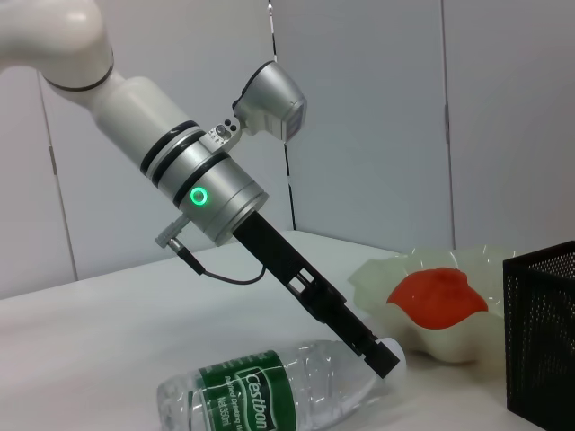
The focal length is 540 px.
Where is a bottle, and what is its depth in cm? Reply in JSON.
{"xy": [306, 386], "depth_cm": 37.7}
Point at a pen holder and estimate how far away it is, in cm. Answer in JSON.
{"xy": [540, 277], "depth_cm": 33.9}
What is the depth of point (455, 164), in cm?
68.6
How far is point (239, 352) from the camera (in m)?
0.529
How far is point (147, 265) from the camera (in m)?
0.906
